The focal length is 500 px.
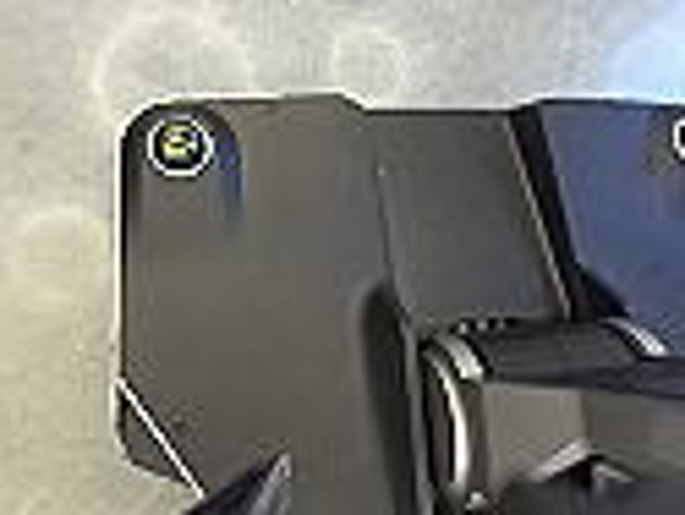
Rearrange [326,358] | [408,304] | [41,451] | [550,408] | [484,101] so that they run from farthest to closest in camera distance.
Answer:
[484,101], [41,451], [408,304], [326,358], [550,408]

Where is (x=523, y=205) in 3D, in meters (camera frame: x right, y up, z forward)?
(0.194, 0.056, 0.529)

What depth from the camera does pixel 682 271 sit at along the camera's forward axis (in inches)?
19.97

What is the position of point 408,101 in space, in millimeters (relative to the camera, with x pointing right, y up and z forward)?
(111, 264, 836)

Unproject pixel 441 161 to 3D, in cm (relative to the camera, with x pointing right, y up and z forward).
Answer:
(10.6, 10.3, 53.2)

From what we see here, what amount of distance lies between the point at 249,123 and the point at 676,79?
2.983ft

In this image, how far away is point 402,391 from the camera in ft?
1.25

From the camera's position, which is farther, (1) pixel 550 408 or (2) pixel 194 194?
(2) pixel 194 194

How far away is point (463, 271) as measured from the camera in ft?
1.61

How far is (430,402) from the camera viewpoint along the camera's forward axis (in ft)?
1.20

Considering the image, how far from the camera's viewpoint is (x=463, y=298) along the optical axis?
0.48m

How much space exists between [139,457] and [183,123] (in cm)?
27.5

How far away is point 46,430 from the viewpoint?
2.196ft

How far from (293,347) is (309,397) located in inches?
1.64

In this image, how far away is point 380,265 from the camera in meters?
0.44

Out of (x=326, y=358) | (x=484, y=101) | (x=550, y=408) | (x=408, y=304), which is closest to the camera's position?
(x=550, y=408)

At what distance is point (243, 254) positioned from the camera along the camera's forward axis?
0.43 metres

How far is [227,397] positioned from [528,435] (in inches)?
8.83

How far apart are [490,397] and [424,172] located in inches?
10.69

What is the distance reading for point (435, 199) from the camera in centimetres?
51.2

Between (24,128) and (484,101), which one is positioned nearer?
(24,128)

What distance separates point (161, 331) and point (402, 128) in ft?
1.05

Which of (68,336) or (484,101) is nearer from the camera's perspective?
(68,336)
